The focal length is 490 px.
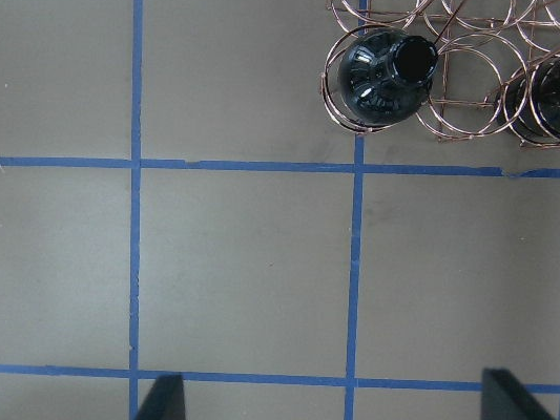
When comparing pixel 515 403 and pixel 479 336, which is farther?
pixel 479 336

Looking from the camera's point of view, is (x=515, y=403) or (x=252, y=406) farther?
(x=252, y=406)

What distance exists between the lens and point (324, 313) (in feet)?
1.766

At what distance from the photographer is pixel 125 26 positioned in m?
0.525

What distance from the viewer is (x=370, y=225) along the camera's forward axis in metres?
0.526

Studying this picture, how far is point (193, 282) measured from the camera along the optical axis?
54.5cm

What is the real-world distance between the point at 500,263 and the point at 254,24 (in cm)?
36.9

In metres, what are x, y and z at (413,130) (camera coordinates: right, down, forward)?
(0.143, -0.085, 0.514)

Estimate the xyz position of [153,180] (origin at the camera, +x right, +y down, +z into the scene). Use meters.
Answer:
(-0.138, -0.033, 0.538)

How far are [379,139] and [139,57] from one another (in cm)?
27.4

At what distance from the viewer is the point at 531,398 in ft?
0.405

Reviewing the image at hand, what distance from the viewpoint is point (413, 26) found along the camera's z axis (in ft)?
1.657

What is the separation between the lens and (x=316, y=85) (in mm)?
517

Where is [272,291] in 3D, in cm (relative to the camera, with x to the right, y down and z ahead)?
(-0.8, 9.0, 54.0)

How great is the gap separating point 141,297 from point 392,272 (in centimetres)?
28.0

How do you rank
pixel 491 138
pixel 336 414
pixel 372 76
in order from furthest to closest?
pixel 336 414 > pixel 491 138 > pixel 372 76

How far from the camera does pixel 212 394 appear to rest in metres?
0.555

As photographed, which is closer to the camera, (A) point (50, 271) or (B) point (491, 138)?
(B) point (491, 138)

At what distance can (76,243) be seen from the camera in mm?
551

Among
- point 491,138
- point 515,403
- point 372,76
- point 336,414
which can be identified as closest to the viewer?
point 515,403

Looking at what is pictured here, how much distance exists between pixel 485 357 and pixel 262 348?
24.7 cm

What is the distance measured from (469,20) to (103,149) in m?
0.416

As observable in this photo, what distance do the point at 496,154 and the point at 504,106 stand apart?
2.63 inches
